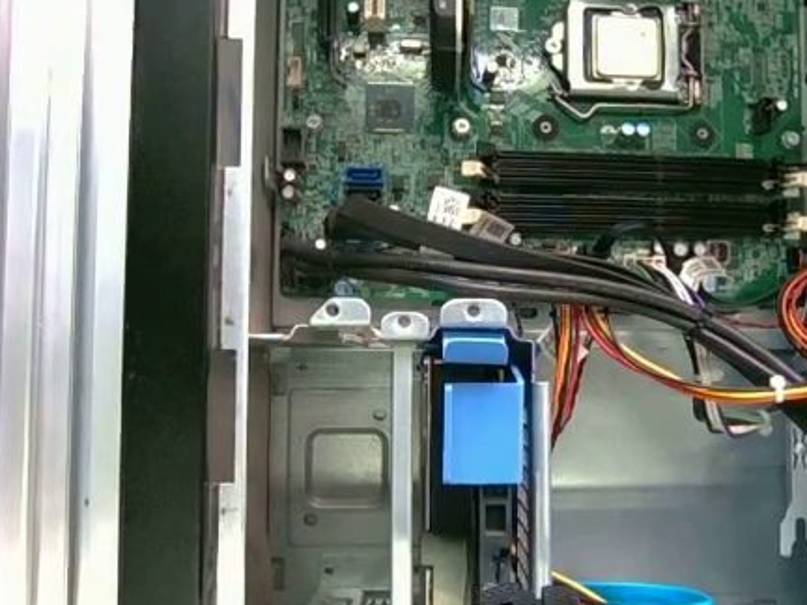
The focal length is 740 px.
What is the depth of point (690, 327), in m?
0.279
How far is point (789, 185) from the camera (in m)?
0.335
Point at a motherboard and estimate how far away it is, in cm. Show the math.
Location: (548, 56)
Edges: (283, 84), (802, 84)
Size in the image = 802 - 283 = 519 px
Real size ≈ 24.4 cm
Depth = focal length · real size / size in the image = 740 · 24.4 / 519 = 34.8 cm
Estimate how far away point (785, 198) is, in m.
0.335
